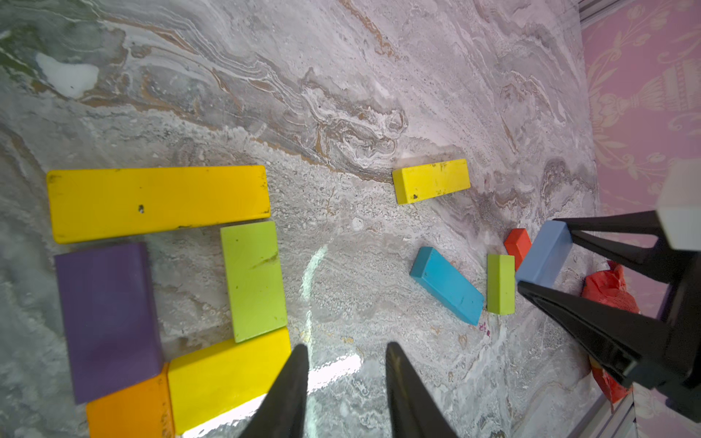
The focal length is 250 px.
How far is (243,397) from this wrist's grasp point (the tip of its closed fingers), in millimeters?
81

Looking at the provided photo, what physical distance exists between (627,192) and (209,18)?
0.74 meters

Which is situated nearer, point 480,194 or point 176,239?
point 176,239

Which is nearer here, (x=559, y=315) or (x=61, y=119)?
(x=61, y=119)

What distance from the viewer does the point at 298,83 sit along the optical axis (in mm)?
179

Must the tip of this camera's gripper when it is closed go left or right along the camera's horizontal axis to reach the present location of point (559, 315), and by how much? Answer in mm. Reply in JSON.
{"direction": "right", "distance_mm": 161}

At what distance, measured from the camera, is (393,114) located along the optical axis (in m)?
0.22

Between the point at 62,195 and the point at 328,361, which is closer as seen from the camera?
the point at 62,195

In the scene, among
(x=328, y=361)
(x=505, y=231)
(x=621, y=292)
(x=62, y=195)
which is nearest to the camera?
(x=62, y=195)

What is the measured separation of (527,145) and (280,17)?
1.154 feet

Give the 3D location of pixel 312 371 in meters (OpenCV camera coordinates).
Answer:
(-0.024, 0.101, 0.170)

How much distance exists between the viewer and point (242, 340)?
0.446 feet

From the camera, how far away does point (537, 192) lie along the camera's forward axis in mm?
353

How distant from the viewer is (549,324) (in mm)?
346

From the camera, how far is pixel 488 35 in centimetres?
31.6

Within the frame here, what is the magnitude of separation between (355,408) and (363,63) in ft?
0.85

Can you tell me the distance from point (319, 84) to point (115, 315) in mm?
177

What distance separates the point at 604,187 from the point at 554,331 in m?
0.37

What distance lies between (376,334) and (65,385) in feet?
0.58

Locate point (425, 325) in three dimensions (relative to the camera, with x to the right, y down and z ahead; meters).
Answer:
(0.071, 0.095, 0.227)

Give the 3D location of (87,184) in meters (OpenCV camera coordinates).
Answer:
(-0.115, -0.013, 0.109)

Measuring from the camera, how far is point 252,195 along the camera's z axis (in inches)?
5.64

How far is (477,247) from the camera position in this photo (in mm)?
273

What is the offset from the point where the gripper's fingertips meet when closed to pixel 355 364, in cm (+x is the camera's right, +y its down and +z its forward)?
(0.6, 5.6, 9.2)

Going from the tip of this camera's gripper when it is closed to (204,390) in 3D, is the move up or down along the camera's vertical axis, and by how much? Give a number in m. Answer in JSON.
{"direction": "down", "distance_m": 0.033}

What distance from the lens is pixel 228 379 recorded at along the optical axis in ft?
0.43

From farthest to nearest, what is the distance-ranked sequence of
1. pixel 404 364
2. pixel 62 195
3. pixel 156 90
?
pixel 156 90 → pixel 62 195 → pixel 404 364
